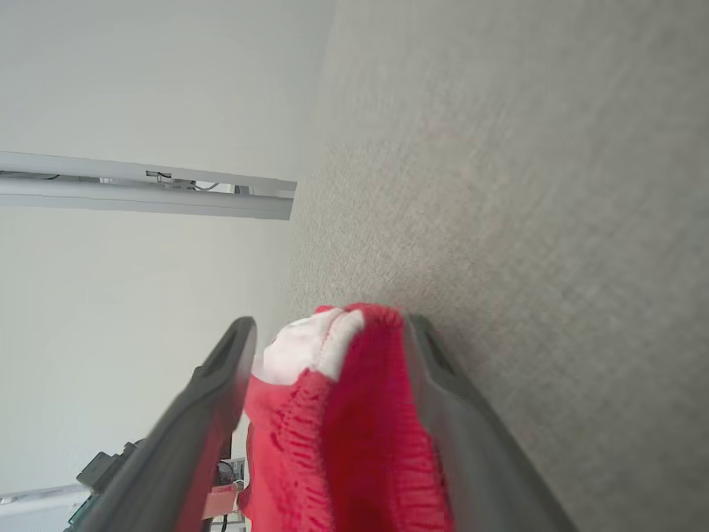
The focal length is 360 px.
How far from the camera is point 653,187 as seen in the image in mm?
68

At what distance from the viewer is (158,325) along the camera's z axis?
696 millimetres

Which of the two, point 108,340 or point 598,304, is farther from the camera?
point 108,340

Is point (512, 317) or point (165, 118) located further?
point (165, 118)

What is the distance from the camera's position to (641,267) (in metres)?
0.069

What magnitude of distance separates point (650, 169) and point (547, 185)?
21mm

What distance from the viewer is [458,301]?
0.112 m

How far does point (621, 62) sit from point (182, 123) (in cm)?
55.1

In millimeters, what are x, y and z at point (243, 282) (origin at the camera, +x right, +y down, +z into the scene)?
(-216, 31, 696)

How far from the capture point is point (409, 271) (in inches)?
5.45

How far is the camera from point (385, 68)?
171mm

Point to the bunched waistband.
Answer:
(332, 429)

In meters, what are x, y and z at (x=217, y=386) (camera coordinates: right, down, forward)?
(-0.031, 0.027, 0.078)

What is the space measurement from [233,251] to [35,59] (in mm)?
362

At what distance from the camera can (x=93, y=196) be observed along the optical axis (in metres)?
0.531

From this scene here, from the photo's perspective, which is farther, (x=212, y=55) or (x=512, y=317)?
(x=212, y=55)

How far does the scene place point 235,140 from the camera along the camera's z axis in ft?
1.796

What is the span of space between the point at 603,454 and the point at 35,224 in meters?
0.710
